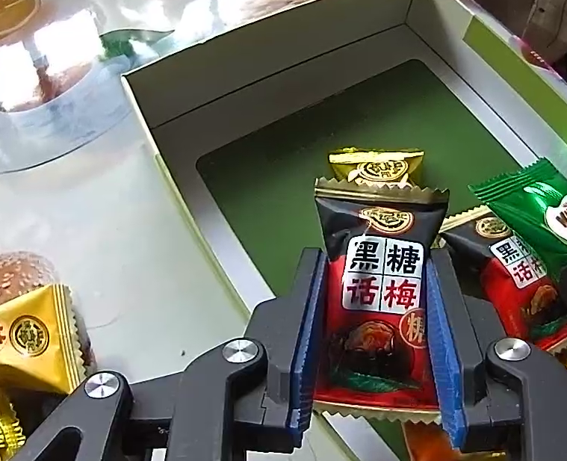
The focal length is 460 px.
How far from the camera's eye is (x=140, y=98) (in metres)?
0.163

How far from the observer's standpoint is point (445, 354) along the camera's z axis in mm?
83

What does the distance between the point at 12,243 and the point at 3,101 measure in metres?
0.077

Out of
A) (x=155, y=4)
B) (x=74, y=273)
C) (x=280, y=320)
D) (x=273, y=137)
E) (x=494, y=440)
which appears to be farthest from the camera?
(x=155, y=4)

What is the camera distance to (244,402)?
79 millimetres

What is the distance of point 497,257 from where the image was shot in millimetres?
145

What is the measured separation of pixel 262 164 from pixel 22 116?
0.121 metres

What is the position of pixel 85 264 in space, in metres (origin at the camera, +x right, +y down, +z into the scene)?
(-0.075, 0.015, 0.163)

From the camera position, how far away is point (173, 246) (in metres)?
0.168

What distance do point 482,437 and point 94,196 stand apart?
0.160 m

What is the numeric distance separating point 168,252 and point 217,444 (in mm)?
109

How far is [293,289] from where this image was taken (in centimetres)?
10.6

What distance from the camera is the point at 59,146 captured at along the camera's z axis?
0.183 m

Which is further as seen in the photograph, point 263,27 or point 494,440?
point 263,27

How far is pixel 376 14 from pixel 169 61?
0.333 ft

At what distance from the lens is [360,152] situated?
0.178 m

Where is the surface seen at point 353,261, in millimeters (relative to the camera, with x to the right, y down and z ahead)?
(17, 8, 114)

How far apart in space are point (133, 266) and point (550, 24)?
0.511m

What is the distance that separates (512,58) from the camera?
6.60 inches

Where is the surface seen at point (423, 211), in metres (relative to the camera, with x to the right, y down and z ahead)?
(0.036, -0.004, 0.116)

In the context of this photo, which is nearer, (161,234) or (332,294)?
(332,294)

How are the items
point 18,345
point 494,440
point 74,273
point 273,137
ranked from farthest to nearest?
point 273,137 > point 74,273 > point 18,345 > point 494,440

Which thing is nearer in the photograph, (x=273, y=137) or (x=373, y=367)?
(x=373, y=367)
